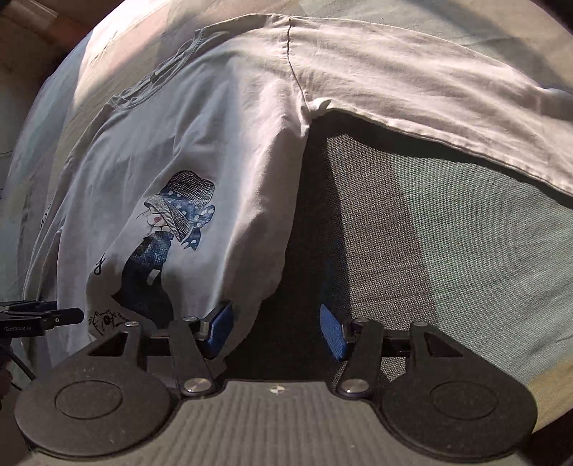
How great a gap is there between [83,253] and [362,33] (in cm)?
43.9

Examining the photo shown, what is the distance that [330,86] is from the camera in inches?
7.79

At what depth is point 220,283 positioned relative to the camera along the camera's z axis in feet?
0.494

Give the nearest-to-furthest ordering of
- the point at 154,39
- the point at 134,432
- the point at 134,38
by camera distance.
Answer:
the point at 134,432
the point at 154,39
the point at 134,38

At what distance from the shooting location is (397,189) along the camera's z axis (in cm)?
17.6

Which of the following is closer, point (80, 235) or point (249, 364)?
point (249, 364)

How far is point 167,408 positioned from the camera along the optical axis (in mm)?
47

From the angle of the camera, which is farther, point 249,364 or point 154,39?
point 154,39

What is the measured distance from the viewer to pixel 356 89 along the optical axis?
18.8 centimetres

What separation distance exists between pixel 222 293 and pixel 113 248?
109 millimetres

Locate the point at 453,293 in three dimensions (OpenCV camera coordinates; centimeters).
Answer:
(12.0, 3.2, 15.2)

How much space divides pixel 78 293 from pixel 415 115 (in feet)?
1.439

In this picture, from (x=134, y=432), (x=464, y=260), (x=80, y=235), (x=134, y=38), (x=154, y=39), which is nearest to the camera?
(x=134, y=432)

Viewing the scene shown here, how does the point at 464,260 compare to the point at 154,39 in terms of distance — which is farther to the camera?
the point at 154,39

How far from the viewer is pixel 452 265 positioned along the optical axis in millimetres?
155

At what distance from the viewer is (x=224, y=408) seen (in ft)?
0.164

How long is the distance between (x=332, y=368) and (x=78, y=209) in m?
0.402

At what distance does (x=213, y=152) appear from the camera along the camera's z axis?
9.05 inches

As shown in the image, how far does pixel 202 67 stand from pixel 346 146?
0.222 metres

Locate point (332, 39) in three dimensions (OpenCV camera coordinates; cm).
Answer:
(5.8, -21.6, 21.4)

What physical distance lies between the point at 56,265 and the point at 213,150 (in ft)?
1.155

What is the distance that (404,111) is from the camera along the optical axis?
17.4 centimetres

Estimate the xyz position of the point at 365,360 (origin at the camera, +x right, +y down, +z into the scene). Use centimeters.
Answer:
(2.5, 3.3, 7.0)
